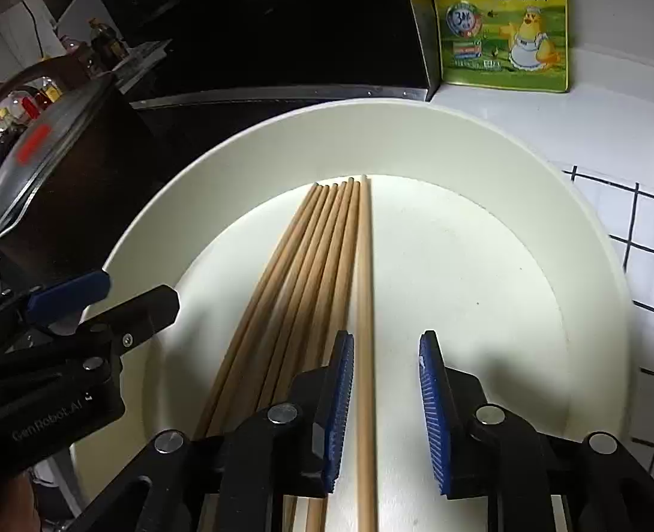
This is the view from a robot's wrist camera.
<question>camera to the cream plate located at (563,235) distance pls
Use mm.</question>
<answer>139 millimetres.</answer>
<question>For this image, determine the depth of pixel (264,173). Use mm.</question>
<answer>258 millimetres.</answer>
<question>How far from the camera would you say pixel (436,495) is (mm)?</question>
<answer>137 millimetres.</answer>
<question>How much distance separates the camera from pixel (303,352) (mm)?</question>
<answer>194 millimetres.</answer>
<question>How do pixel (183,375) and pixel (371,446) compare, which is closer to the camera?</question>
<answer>Pixel (371,446).</answer>
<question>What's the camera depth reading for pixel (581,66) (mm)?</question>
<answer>250 millimetres.</answer>
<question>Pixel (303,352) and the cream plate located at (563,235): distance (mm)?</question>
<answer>143 millimetres.</answer>
